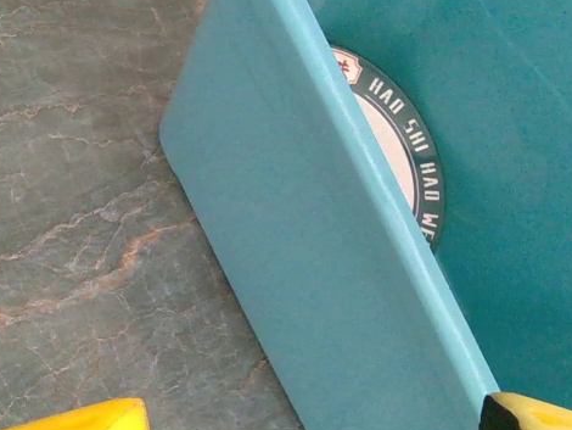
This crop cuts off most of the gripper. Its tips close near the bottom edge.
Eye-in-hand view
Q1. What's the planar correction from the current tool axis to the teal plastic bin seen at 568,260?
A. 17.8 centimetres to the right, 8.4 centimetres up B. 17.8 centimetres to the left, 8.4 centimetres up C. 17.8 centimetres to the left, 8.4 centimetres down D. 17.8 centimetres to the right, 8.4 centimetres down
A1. D.

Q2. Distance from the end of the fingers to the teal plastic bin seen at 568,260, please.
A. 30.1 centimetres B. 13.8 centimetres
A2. A.

